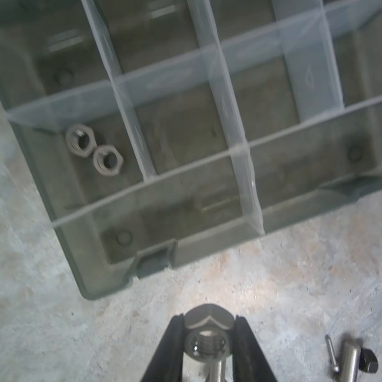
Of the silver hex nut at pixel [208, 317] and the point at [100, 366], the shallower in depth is the silver hex nut at pixel [208, 317].
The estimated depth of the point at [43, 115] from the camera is 159mm.
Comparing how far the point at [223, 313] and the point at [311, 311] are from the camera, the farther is the point at [311, 311].
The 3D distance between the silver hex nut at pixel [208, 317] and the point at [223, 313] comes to 8mm.
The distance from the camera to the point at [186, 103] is 197mm.
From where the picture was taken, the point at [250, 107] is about 198mm away.
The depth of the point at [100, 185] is 202mm.
